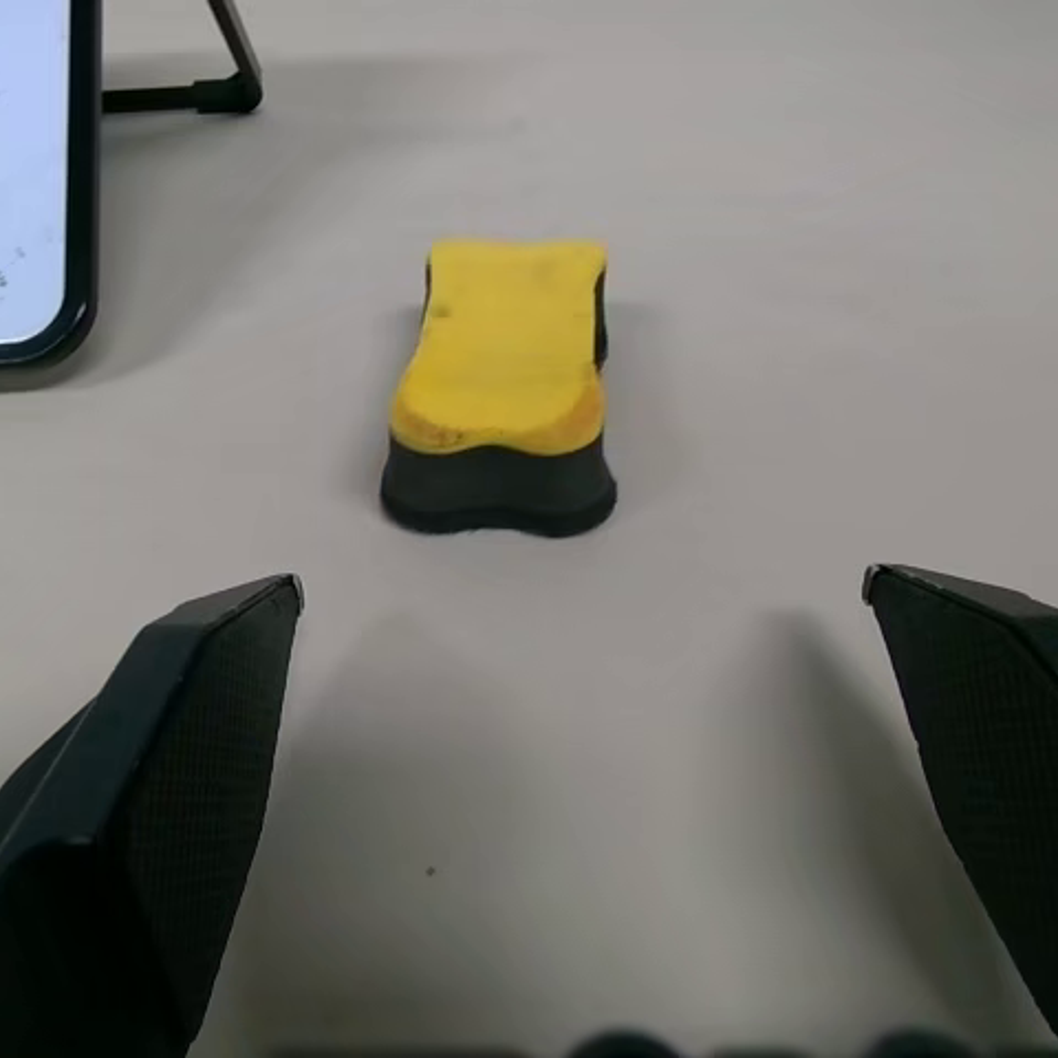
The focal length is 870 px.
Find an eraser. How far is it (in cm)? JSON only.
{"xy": [503, 384], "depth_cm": 13.0}
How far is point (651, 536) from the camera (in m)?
0.134
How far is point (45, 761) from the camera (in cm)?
6.6
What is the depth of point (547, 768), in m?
0.105
